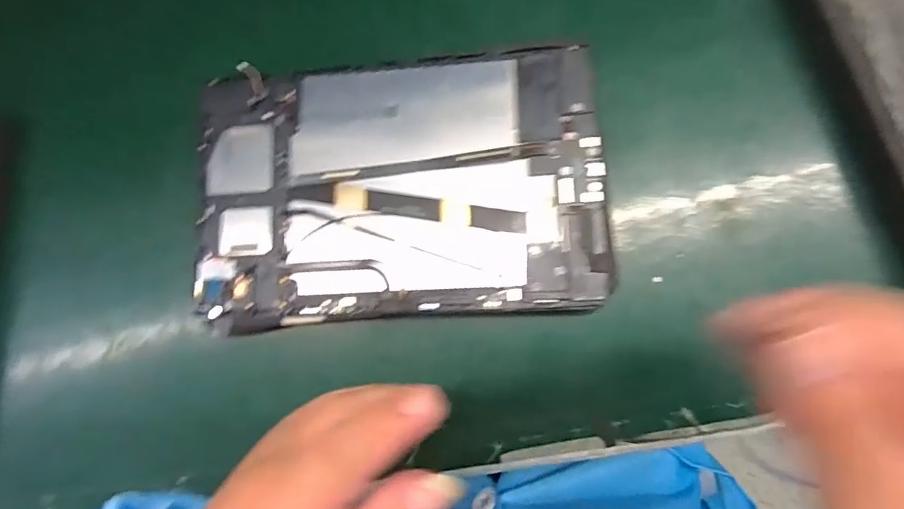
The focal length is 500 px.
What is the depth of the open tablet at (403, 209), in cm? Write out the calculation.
Edge pixels: (202, 201), (607, 174)
Actual size ≈ 23.9 cm
Apparent size = √((607 - 202)² + (201 - 174)²) = 406 px
Distance from the camera = focal length · actual size / apparent size = 500 · 23.9 / 406 = 29.4 cm
